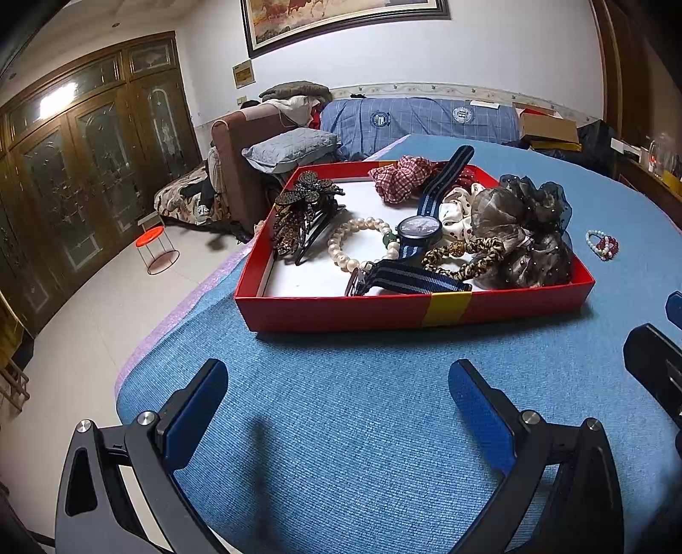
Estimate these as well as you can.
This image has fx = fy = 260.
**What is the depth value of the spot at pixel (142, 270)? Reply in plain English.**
75.2 inches from the camera.

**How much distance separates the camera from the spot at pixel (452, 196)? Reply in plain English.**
The camera is 8.8 inches from the spot at pixel (452, 196).

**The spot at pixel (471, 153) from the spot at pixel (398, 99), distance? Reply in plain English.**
72.0 inches

